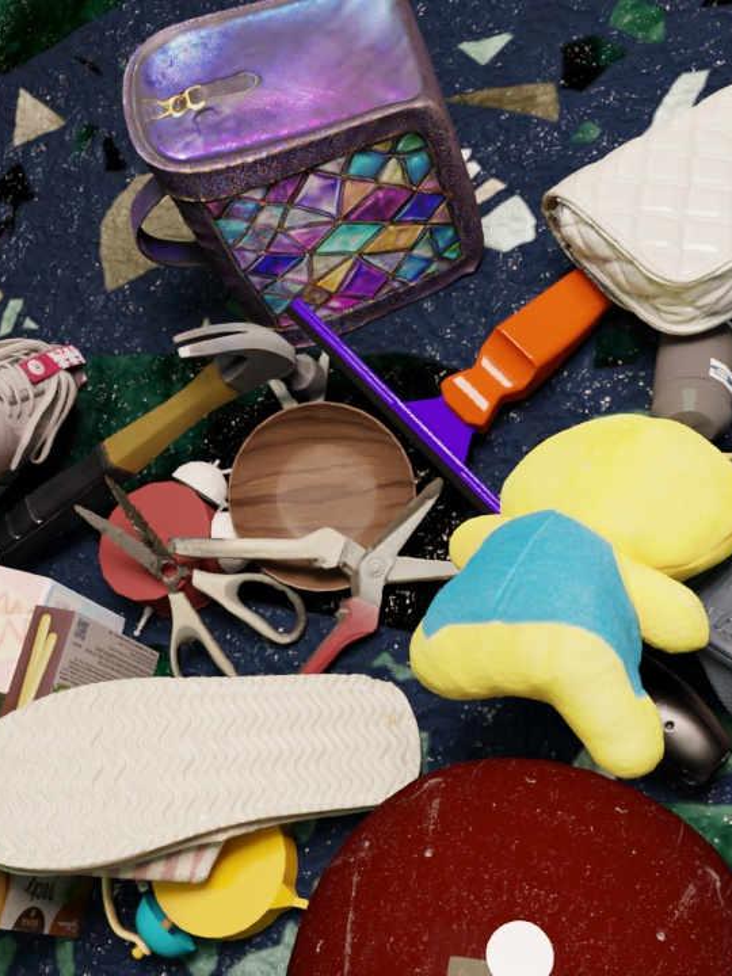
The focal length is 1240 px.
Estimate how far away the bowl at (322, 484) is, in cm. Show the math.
Opposite edges: (377, 418), (265, 570)
True size parallel to the image plane ≈ 12.1 cm
Size in the image = √((377 − 265)² + (570 − 418)²) = 189 px
Distance = focal length × true size ÷ size in the image = 1240 × 12.1 ÷ 189 = 79.4 cm
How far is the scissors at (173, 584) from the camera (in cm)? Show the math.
Opposite edges: (75, 506), (295, 641)
True size parallel to the image plane ≈ 16.5 cm
Size in the image = √((295 − 75)² + (641 − 506)²) = 258 px
Distance = focal length × true size ÷ size in the image = 1240 × 16.5 ÷ 258 = 79.3 cm
